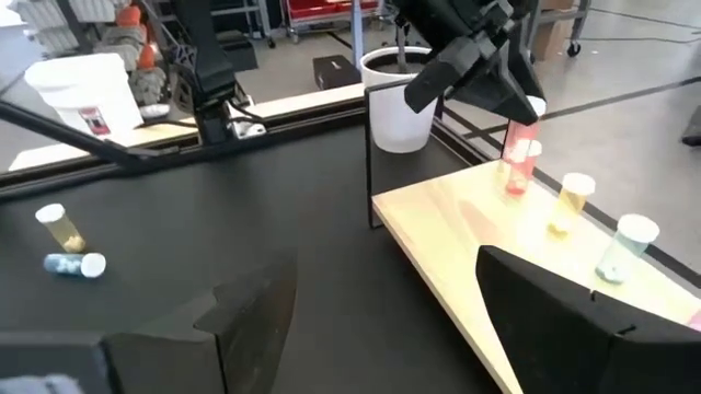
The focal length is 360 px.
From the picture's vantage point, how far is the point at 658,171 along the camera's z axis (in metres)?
1.91

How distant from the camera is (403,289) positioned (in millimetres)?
378

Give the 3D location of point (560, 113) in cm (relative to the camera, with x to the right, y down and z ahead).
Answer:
(147.5, -60.4, 248.4)

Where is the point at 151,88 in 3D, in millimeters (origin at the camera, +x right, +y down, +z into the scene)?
(-1452, -800, 2540)

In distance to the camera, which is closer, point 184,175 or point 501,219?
point 501,219

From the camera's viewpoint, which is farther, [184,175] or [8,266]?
[184,175]

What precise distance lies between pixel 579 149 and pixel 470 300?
2.25m

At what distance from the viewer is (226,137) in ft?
2.00

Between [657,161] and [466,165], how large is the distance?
6.945 feet

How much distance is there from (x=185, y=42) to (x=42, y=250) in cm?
34.0

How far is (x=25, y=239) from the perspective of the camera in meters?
0.47

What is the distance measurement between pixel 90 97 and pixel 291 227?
2092 mm

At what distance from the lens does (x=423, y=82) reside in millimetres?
257

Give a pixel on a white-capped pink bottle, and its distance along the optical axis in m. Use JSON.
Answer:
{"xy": [521, 153], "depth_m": 0.395}

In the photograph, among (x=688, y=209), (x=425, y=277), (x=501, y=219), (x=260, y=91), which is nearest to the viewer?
(x=425, y=277)

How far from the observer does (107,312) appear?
37.3 centimetres

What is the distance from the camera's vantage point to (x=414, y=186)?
1.450 ft

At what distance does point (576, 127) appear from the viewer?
91.49 inches
